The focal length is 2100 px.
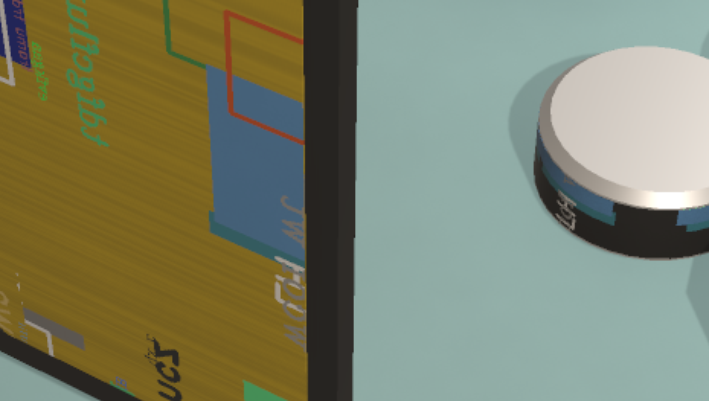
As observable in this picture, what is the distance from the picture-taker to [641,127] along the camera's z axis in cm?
76.9

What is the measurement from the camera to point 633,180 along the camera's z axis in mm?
750

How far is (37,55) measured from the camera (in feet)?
1.68

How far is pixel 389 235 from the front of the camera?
2.553 feet

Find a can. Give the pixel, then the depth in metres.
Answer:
(653,153), 0.759 metres

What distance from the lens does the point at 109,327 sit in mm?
576

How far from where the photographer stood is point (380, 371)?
73.3 cm

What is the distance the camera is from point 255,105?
481 mm
